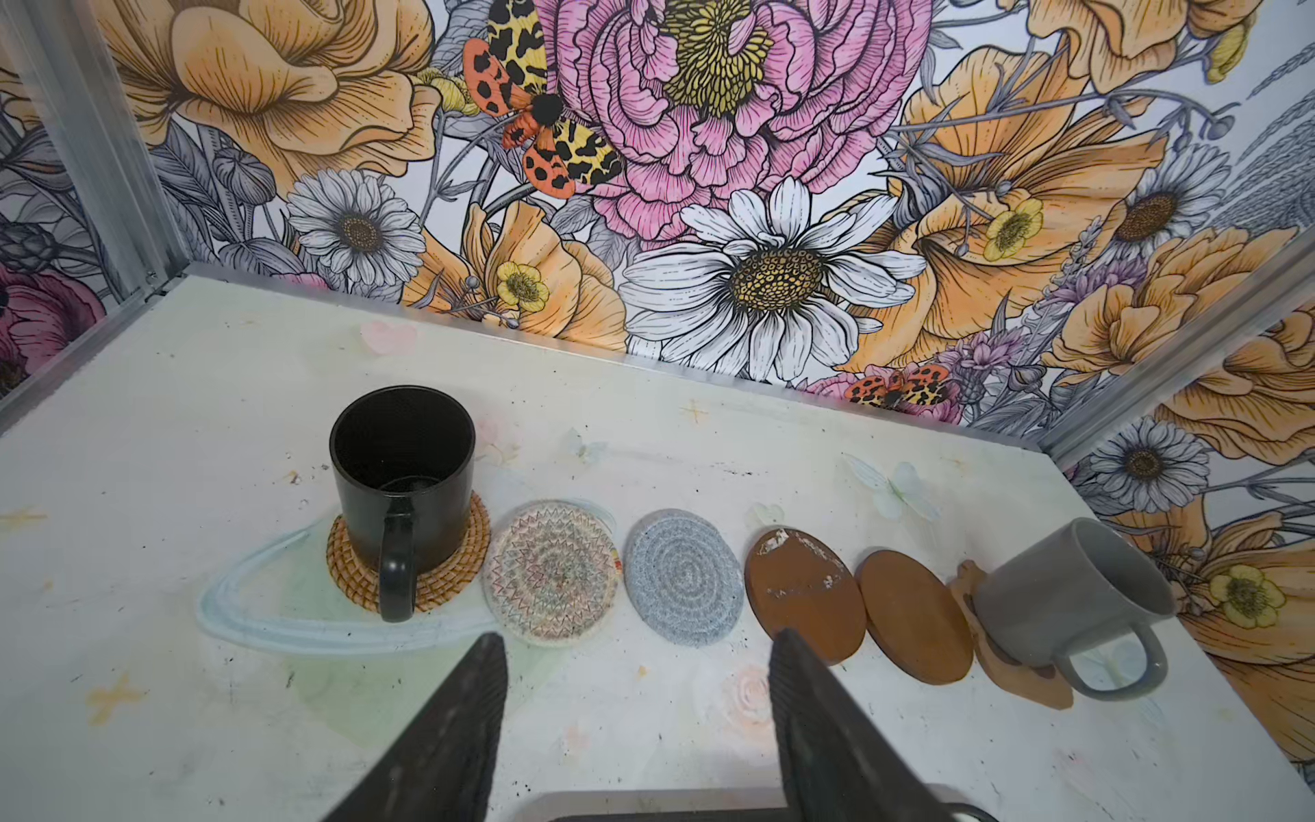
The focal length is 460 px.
Q: how long is the black mug
1. 0.234m
2. 0.119m
3. 0.459m
4. 0.061m
A: 2. 0.119m
Q: Say the depth of the brown round coaster at (801,586).
1. 1.038m
2. 0.403m
3. 0.647m
4. 1.666m
A: 2. 0.403m
Q: depth from camera for the black mug
1. 0.680m
2. 1.393m
3. 0.332m
4. 2.856m
A: 3. 0.332m
